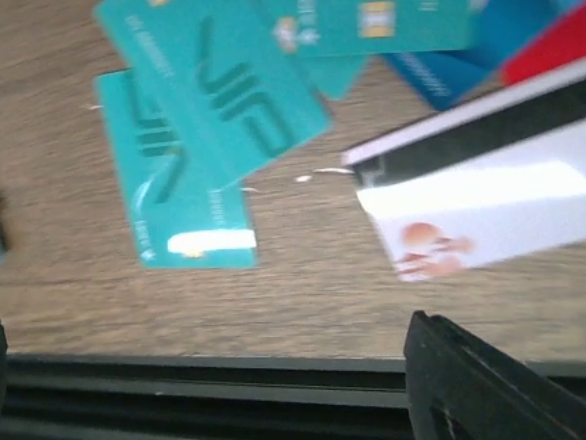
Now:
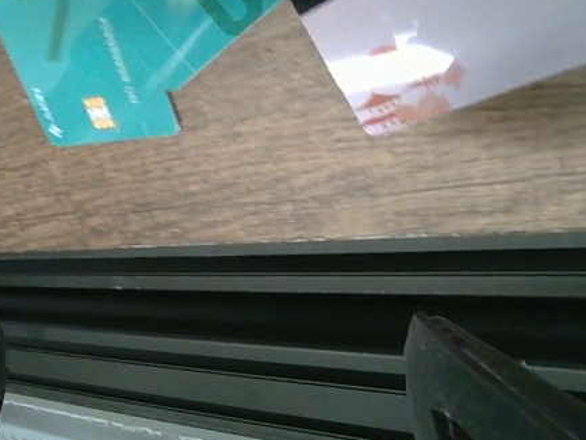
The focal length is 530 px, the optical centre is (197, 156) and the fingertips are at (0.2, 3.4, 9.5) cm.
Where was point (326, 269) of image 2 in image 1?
[349, 384]
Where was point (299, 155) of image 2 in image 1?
[349, 291]
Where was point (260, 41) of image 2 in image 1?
[329, 208]
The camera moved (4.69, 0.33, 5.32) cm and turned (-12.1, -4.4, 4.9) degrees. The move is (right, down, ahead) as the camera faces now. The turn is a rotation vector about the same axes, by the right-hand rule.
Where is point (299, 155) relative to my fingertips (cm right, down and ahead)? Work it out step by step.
In image 1: (349, 291)
Lens distortion: small
Without the rotation = (349, 291) rotated by (12.1, 4.4, -4.9) degrees = (395, 163)
Shift in x = 395 - 299 = 96 px
Pixels from centre = 395 - 197 = 198 px
Depth = (focal length * move right - pixels from centre * move ahead) / shift = (530 * 4.69 - 198 * 5.32) / 96 = (2485.7 - 1053.36) / 96 = 1432.34 / 96 = 14.9 cm
Right of the camera = (x - centre x) * depth / focal length = (299 - 197) * 14.9 / 530 = 2.9 cm
Down from the camera = (y - centre y) * depth / focal length = (155 - 156) * 14.9 / 530 = 0.0 cm
From the fingertips = (right, down, depth) - fingertips = (2.9, 0.0, 14.9) - (0.2, 3.4, 9.5) = (2.7, -3.4, 5.4) cm
Between the fingers? no
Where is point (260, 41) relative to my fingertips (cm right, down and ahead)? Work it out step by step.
In image 1: (329, 208)
Lens distortion: small
Without the rotation = (329, 208) rotated by (12.1, 4.4, -4.9) degrees = (373, 82)
Shift in x = 373 - 260 = 113 px
Pixels from centre = 373 - 197 = 176 px
Depth = (focal length * move right - pixels from centre * move ahead) / shift = (530 * 4.69 - 176 * 5.32) / 113 = (2485.7 - 936.32) / 113 = 1549.38 / 113 = 13.7 cm
Right of the camera = (x - centre x) * depth / focal length = (260 - 197) * 13.7 / 530 = 1.6 cm
Down from the camera = (y - centre y) * depth / focal length = (41 - 156) * 13.7 / 530 = -3.0 cm
From the fingertips = (right, down, depth) - fingertips = (1.6, -3.0, 13.7) - (0.2, 3.4, 9.5) = (1.4, -6.4, 4.2) cm
Between the fingers? no
